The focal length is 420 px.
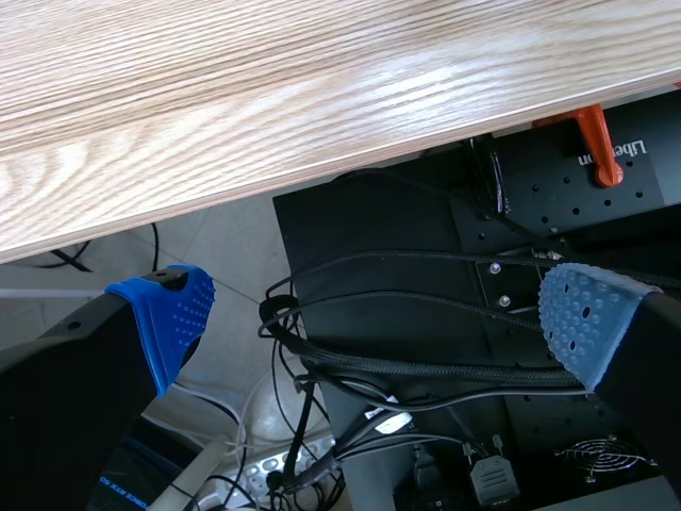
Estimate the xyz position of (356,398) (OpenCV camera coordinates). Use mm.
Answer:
(12, 123, 382)

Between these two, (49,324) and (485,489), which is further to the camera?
(49,324)

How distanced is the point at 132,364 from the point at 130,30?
5.85 inches

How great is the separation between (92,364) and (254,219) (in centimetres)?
82.9

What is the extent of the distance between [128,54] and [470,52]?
0.137 m

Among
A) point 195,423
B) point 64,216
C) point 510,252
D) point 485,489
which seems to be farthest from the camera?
point 195,423

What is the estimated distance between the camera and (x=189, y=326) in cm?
10.3

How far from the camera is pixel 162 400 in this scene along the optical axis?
864 mm

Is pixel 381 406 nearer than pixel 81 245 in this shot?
Yes

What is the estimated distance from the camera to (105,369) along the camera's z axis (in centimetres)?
7.5

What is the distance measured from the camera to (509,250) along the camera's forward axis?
374 millimetres

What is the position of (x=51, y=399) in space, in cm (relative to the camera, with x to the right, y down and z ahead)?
(-4.5, 2.1, 6.4)

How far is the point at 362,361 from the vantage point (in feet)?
1.173

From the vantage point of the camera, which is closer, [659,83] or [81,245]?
[659,83]

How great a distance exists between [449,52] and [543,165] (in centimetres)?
25.6

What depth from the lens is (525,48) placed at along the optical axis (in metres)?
0.164

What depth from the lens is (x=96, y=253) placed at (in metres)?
0.885

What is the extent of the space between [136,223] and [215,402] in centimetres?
77.6

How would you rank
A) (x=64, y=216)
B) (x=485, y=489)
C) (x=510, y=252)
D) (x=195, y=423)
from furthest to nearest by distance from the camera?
(x=195, y=423) → (x=510, y=252) → (x=485, y=489) → (x=64, y=216)

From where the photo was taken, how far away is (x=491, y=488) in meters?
0.316

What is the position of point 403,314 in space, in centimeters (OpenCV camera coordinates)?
(5.5, 4.6, 38.5)

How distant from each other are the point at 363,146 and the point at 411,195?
9.22 inches

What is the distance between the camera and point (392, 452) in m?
0.380
